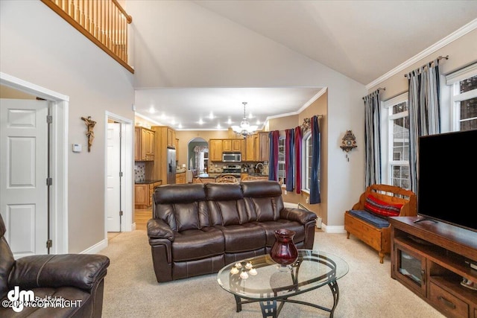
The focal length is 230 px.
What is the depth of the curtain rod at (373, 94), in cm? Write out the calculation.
Edge pixels: (364, 102), (385, 89)
Physical span ≈ 41.8 cm
Apparent span = √((385 − 364)² + (102 − 89)²) = 25 px
Distance from the camera = focal length × physical span ÷ apparent span = 230 × 41.8 ÷ 25 = 384.6 cm
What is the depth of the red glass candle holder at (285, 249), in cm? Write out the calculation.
Edge pixels: (284, 229), (284, 265)
Physical span ≈ 32.0 cm
Apparent span = 265 − 229 = 36 px
Distance from the camera = focal length × physical span ÷ apparent span = 230 × 32.0 ÷ 36 = 204.4 cm
